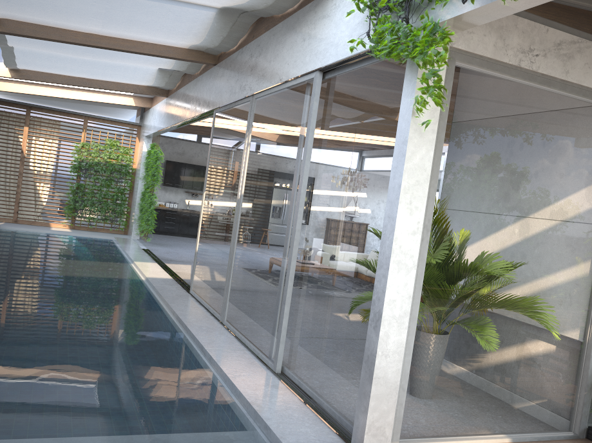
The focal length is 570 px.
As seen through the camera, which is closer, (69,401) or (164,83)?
(69,401)

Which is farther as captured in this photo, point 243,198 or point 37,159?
point 37,159

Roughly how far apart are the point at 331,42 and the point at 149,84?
304 inches

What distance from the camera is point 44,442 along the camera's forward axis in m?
3.39

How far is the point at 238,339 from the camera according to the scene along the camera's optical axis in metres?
6.14

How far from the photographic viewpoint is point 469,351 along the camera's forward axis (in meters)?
3.99

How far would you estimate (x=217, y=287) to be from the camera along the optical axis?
283 inches

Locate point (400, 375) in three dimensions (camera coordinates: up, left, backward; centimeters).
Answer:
(-100, -68, -371)

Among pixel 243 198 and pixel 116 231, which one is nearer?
pixel 243 198

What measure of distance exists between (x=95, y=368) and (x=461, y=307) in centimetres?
303

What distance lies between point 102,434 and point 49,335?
91.7 inches

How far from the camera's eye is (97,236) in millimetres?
14874

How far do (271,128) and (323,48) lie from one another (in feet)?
4.17

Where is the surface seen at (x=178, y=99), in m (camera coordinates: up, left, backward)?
(2.39, 2.30, -11.21)

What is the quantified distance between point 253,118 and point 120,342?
286 centimetres

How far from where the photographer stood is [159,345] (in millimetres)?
5740

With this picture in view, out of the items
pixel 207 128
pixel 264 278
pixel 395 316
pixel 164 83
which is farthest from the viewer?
pixel 207 128

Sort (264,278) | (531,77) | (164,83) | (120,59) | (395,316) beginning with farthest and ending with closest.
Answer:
(164,83), (120,59), (264,278), (531,77), (395,316)

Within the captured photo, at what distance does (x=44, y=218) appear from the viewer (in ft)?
57.8

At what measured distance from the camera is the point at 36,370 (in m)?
4.58

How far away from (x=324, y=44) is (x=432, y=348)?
2.72 meters

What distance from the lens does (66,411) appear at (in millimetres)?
3868

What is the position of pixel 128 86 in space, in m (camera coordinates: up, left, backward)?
(2.86, 3.55, -12.17)
